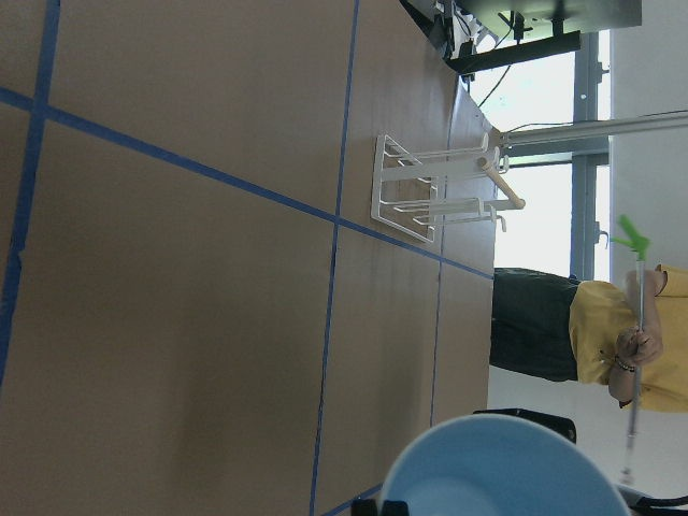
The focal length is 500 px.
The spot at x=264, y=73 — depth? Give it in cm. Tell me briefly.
The distance from the camera to the spot at x=264, y=73 is 55.3 cm.
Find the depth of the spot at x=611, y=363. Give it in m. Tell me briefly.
From the viewpoint of this photo, the spot at x=611, y=363 is 1.397 m away.
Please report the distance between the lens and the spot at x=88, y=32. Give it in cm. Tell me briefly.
Along the camera's viewing axis, the spot at x=88, y=32 is 37.9 cm out.
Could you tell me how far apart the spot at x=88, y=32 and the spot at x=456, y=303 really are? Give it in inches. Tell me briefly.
The spot at x=88, y=32 and the spot at x=456, y=303 sit about 35.2 in from each other.
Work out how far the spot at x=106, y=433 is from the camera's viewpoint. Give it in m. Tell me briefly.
The estimated depth of the spot at x=106, y=433 from the camera is 0.397 m.
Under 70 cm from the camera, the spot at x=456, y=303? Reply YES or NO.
NO.
